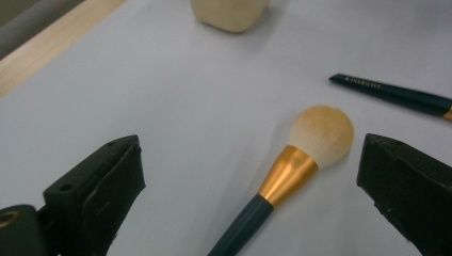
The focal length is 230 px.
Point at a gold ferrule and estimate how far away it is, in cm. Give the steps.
Location: (294, 168)
Opposite edges: (265, 198), (306, 153)
Apparent size = sqrt((306 - 265)**2 + (198 - 153)**2) = 61 px
Actual size ~ 4.4 cm
Depth = focal length * actual size / apparent size = 230 * 4.4 / 61 = 16.6 cm
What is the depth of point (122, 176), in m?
0.08
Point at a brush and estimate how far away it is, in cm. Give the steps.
Location: (322, 132)
Opposite edges: (225, 232), (343, 113)
Apparent size = sqrt((343 - 225)**2 + (232 - 113)**2) = 168 px
Actual size ~ 12.7 cm
Depth = focal length * actual size / apparent size = 230 * 12.7 / 168 = 17.4 cm
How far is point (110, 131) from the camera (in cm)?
21.9
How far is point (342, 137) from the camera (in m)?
0.17
